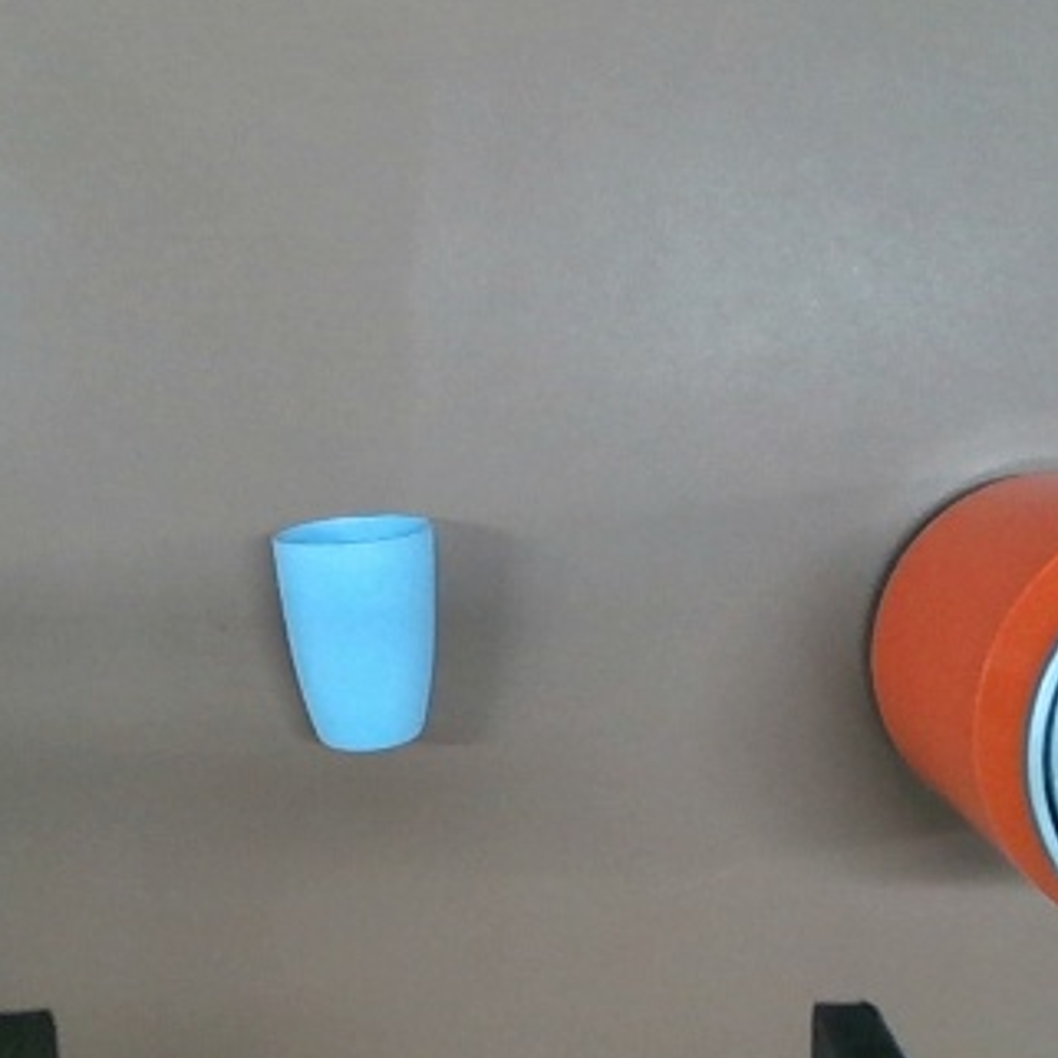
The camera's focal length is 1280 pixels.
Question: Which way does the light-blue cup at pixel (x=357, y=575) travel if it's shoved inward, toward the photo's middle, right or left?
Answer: Right

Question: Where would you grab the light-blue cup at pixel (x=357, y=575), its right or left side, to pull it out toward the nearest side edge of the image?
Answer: Left

